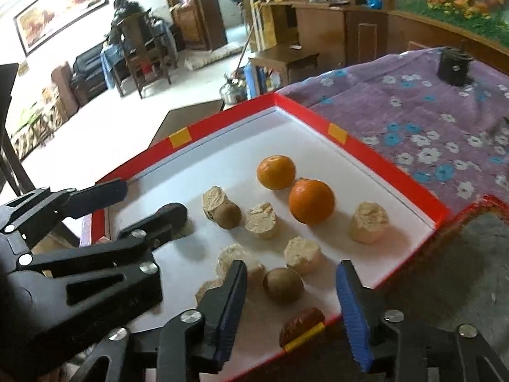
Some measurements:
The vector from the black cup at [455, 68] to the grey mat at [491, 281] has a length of 0.381 meters.
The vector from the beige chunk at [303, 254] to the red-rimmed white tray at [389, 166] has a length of 0.107 meters.
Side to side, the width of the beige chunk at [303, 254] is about 0.026 meters.
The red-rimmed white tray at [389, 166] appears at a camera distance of 0.204 meters.
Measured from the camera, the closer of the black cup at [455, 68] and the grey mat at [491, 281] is the grey mat.
